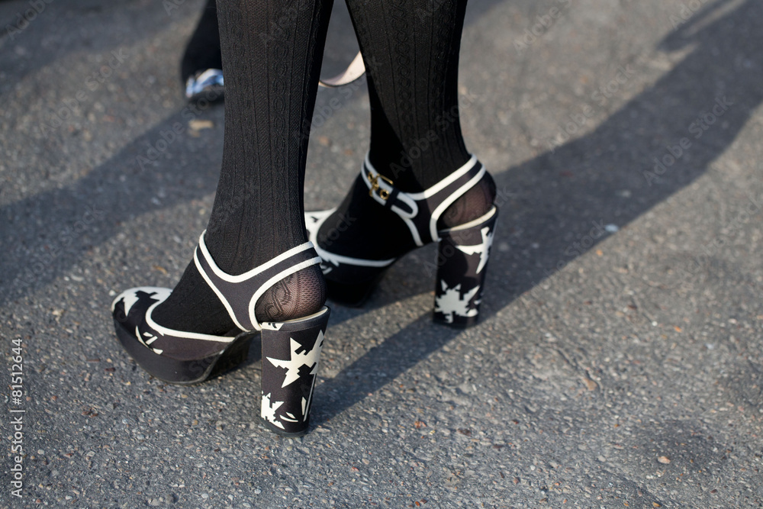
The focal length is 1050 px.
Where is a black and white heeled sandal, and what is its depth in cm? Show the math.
Location: (233, 346)
Opposite edges: (111, 307), (317, 358)
Apparent span = √((317 - 111)² + (358 - 307)²) = 212 px
True span ≈ 20.3 cm
Distance from the camera = focal length × true span / apparent span = 1050 × 20.3 / 212 = 100.5 cm
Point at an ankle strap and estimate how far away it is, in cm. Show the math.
Location: (251, 281)
Opposite edges: (213, 290), (320, 261)
Apparent span = √((320 - 213)² + (290 - 261)²) = 111 px
True span ≈ 10.2 cm
Distance from the camera = focal length × true span / apparent span = 1050 × 10.2 / 111 = 96.5 cm
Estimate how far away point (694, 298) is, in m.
1.290
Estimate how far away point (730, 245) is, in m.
1.403
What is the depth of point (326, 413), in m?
1.069
